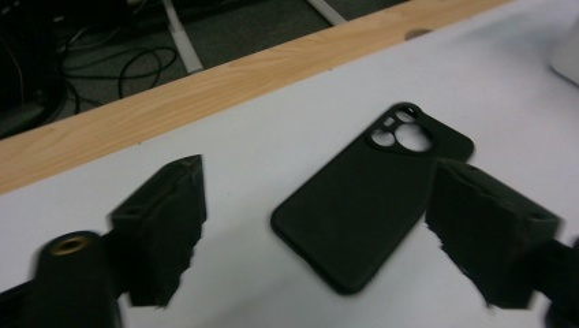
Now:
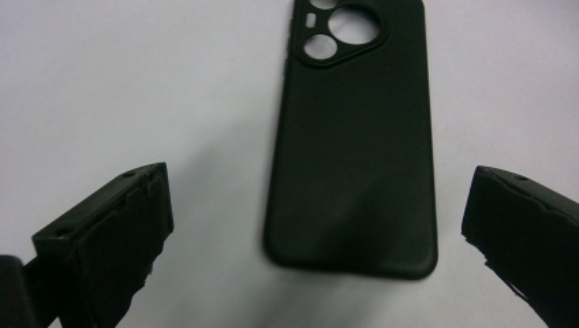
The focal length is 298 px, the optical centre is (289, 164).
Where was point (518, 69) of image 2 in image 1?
out of view
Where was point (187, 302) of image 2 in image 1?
out of view
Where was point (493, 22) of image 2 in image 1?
out of view
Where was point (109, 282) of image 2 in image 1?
on the gripper
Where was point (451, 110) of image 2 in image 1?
out of view
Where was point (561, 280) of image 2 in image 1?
on the gripper
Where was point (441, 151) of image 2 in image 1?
out of view
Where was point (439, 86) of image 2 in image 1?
out of view
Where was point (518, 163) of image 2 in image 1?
out of view
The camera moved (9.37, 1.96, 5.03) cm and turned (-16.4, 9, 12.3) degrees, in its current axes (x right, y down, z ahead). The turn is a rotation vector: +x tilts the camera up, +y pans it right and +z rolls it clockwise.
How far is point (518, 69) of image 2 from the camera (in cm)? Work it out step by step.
Same point in image 1: out of view, so can't triangulate
Depth ~ 17.0 cm
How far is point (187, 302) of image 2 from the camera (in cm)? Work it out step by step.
Same point in image 1: out of view, so can't triangulate
Depth ~ 13.0 cm
